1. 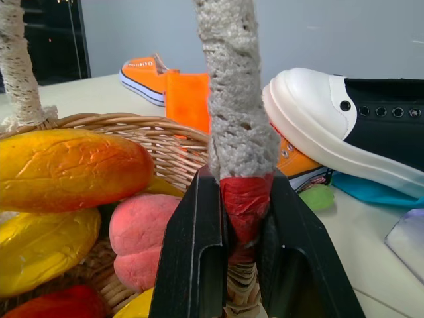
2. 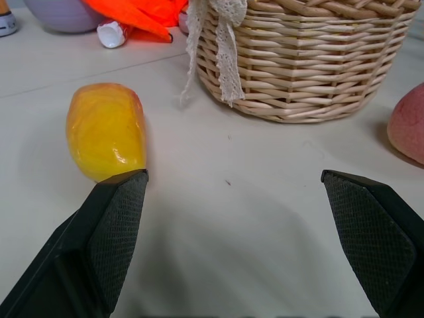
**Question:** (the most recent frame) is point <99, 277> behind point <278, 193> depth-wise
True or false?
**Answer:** False

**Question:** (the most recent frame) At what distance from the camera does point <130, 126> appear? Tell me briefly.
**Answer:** It's roughly 0.163 m from the lens.

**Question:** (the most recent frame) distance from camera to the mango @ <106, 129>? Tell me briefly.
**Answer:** Looks like 0.155 m.

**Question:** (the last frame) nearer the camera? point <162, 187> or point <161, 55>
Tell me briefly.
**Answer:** Point <162, 187> sits closer.

